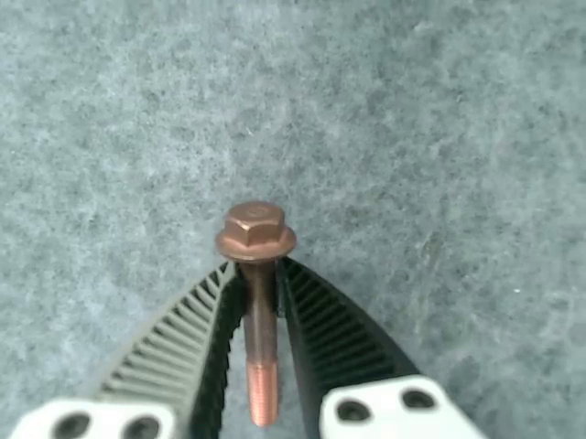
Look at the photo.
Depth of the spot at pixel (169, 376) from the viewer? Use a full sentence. The spot at pixel (169, 376) is at a depth of 8.3 centimetres.
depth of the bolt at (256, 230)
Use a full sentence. The z-distance from the camera to the bolt at (256, 230) is 10.4 centimetres.
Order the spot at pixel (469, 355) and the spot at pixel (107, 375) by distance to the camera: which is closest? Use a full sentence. Comparing the spot at pixel (469, 355) and the spot at pixel (107, 375), the smaller distance from the camera belongs to the spot at pixel (107, 375).
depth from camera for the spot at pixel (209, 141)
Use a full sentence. Seen from the camera, the spot at pixel (209, 141) lies at a depth of 14.3 centimetres.
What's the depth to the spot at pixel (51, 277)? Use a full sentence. The spot at pixel (51, 277) is at a depth of 14.3 centimetres.
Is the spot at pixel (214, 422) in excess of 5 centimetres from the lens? yes
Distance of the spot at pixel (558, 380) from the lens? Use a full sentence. Looking through the camera, the spot at pixel (558, 380) is about 15.9 centimetres away.
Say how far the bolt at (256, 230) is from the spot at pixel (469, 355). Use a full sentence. The bolt at (256, 230) and the spot at pixel (469, 355) sit about 10.4 centimetres from each other.
